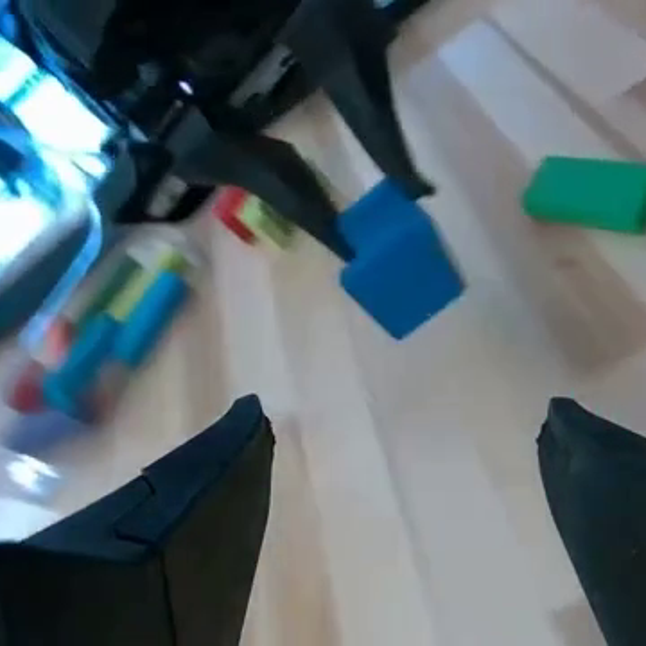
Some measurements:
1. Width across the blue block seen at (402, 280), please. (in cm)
3.6
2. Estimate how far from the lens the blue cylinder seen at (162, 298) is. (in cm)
43.9
